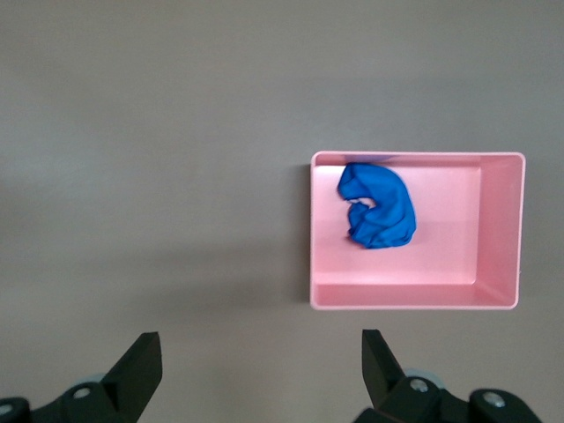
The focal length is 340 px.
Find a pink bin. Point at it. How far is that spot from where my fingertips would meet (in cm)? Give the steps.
Where the fingertips would meet: at (261, 337), depth ≈ 16.4 cm
Pink bin: at (459, 263), depth ≈ 62.6 cm
Forward = object depth − fingertip depth = 62.6 − 16.4 = 46.2 cm
Right of the fingertips ≈ 33.5 cm
Down from the fingertips ≈ 3.5 cm
Straight-line distance = √(forward² + right² + down²) = √(46.2² + 33.5² + 3.5²) = 57.2 cm
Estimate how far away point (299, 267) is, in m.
0.632
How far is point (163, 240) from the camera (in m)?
0.630
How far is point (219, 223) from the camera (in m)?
0.627
